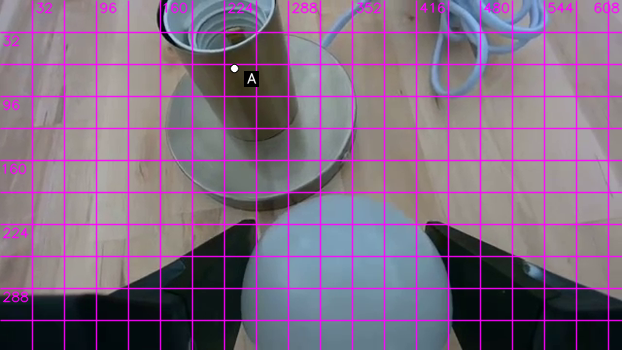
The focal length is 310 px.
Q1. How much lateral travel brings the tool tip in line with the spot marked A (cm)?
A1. Something like 3.8 centimetres left.

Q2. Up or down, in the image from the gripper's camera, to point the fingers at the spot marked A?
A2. Go up.

